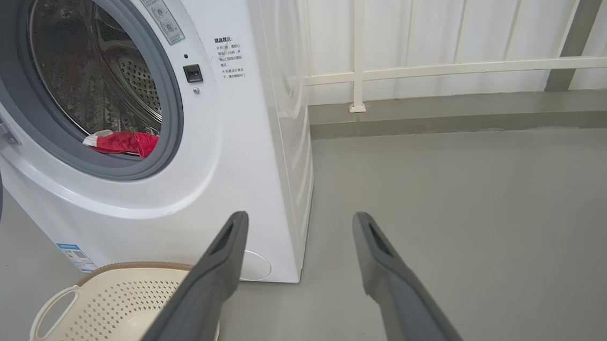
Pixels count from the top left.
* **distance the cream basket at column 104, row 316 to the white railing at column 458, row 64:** 148.9 cm
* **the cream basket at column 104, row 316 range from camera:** 51.7 cm
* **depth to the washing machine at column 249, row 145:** 39.8 cm
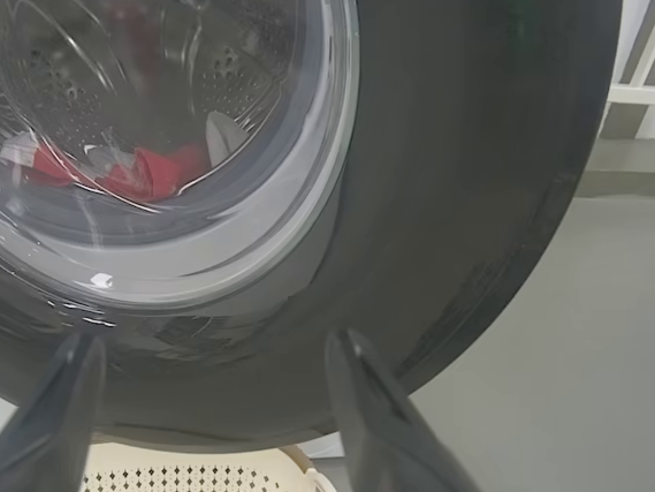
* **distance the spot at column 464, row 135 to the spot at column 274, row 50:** 22.2 cm
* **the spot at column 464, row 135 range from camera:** 27.8 cm
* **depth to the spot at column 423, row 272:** 30.3 cm
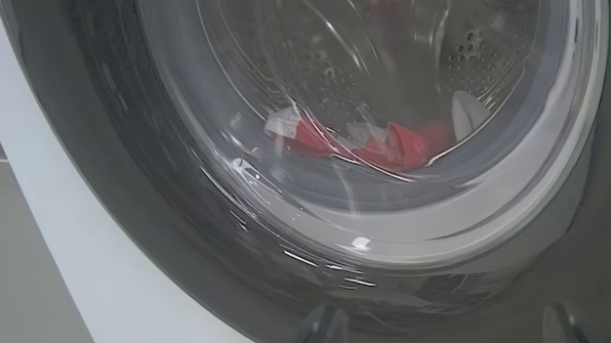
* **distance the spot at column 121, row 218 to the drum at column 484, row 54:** 33.6 cm
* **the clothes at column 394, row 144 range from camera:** 51.1 cm
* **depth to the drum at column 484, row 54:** 44.4 cm
